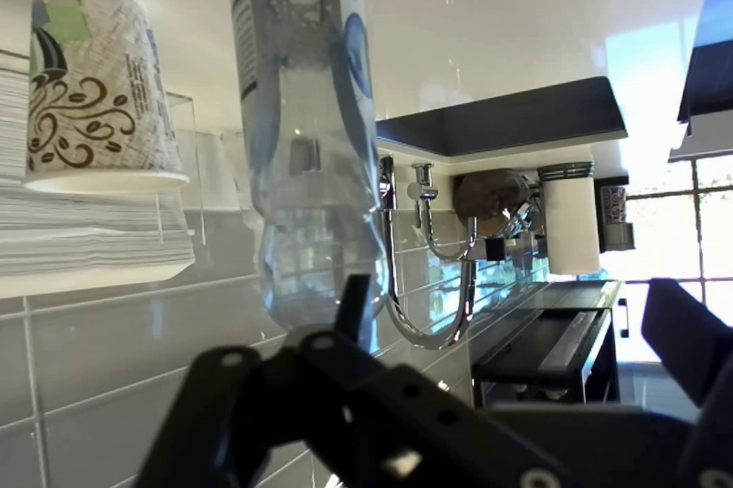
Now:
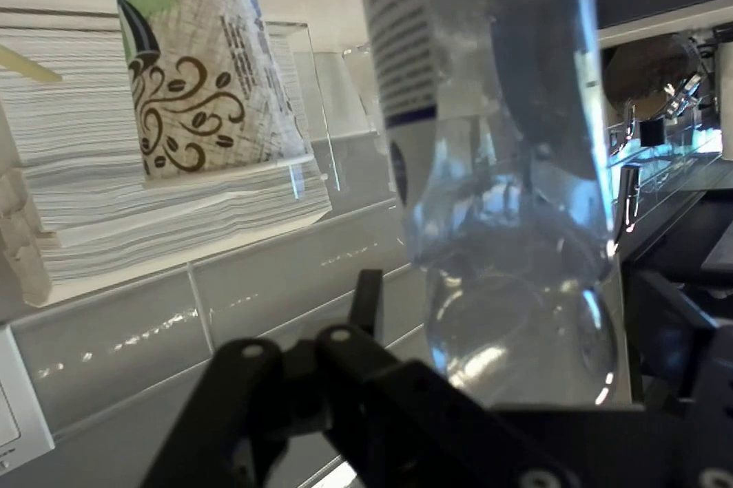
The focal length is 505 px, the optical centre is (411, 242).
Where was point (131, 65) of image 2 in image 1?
[36, 78]
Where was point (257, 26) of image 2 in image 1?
[155, 69]
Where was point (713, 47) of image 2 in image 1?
[540, 187]
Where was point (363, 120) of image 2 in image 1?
[234, 197]
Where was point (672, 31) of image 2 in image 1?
[506, 166]
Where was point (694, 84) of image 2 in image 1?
[525, 210]
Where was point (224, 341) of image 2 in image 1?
[54, 399]
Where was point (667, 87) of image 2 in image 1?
[504, 210]
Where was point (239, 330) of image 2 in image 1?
[73, 387]
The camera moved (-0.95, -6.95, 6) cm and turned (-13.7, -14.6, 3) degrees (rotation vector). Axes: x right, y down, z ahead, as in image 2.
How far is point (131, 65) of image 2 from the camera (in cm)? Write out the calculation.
Same point in image 1: (36, 78)
Lens distortion: small
With the camera's turn undone = (36, 78) rotated by (13.7, 14.6, -3) degrees = (171, -16)
Disparity in y = -16 - 65 = -81 px
Pixels from centre = -16 - 242 = -258 px
Depth = (focal length × move down - pixels from centre × move ahead) / disparity = (505 × (-6.95) - (-258) × 6) / (-81) = (-3509.75 - (-1548)) / (-81) = -1961.75 / (-81) = 24.2 cm
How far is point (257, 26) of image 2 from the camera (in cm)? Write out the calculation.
Same point in image 1: (155, 69)
Lens distortion: small
With the camera's turn undone = (155, 69) rotated by (13.7, 14.6, -3) degrees = (271, -45)
Disparity in y = -45 - 26 = -71 px
Pixels from centre = -45 - 242 = -287 px
Depth = (focal length × move down - pixels from centre × move ahead) / disparity = (505 × (-6.95) - (-287) × 6) / (-71) = (-3509.75 - (-1722)) / (-71) = -1787.75 / (-71) = 25.2 cm
